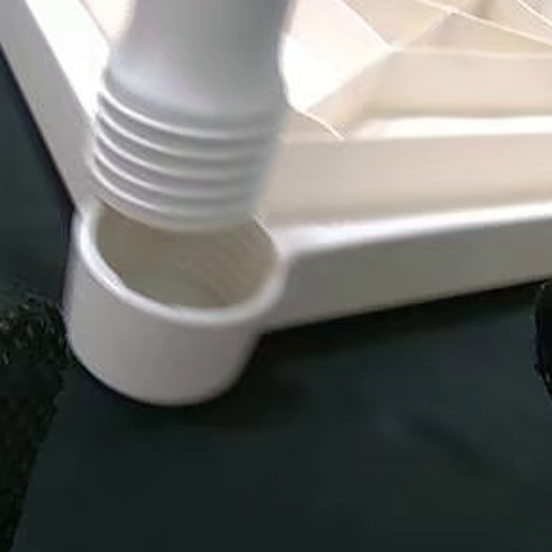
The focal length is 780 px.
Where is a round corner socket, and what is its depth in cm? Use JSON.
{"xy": [167, 308], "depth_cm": 17.8}
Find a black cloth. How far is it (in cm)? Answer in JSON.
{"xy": [374, 522], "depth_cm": 18.6}
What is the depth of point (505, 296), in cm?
26.9
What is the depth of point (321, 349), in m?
0.225
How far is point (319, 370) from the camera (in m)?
0.218
